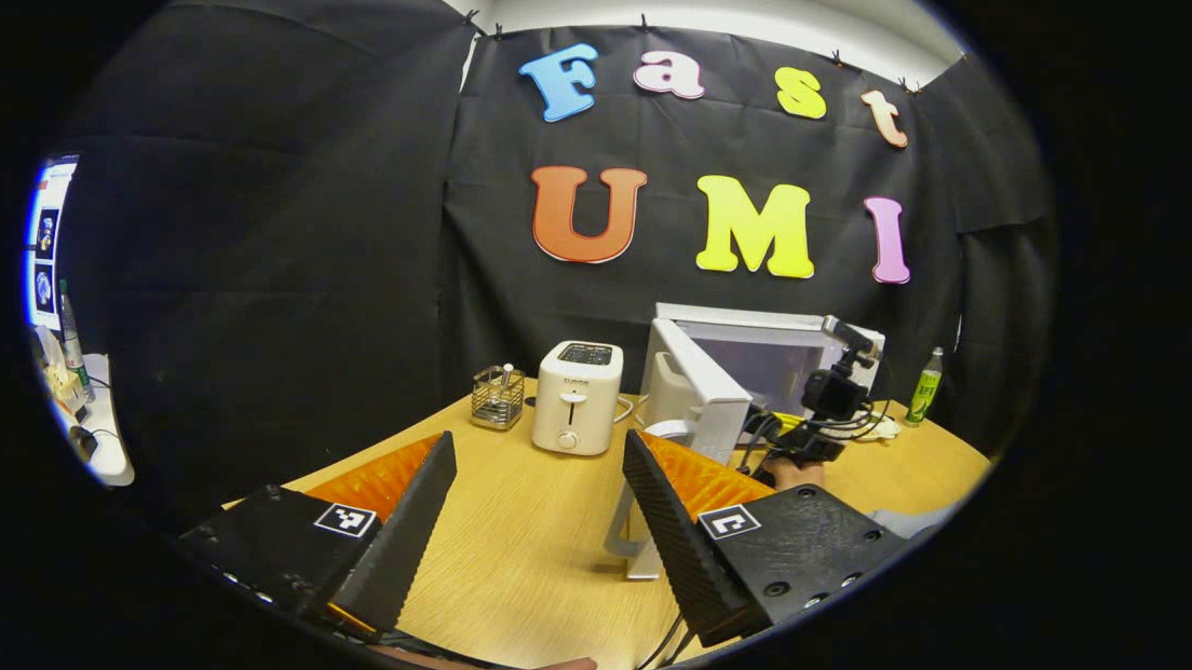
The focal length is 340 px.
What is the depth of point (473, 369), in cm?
99.1
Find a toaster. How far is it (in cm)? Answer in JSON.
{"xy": [582, 366], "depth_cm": 48.9}
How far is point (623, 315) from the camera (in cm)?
88.6
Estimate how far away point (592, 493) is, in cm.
36.9
